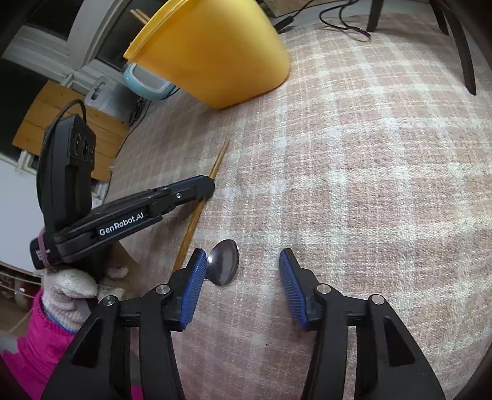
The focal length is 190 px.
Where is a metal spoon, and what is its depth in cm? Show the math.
Pixel: (224, 266)
Edges: (219, 286), (226, 239)
Span in the image = sqrt((226 - 219)^2 + (286 - 239)^2) = 48 px
Physical span ≈ 3.9 cm
Distance from the camera = focal length * physical span / span in the image = 190 * 3.9 / 48 = 15.4 cm
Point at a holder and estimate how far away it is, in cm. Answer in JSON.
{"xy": [215, 55], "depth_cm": 13.3}
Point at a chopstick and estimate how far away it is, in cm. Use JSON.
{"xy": [218, 161], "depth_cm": 19.0}
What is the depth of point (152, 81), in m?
0.35
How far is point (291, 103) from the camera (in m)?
0.16
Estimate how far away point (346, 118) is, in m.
0.12
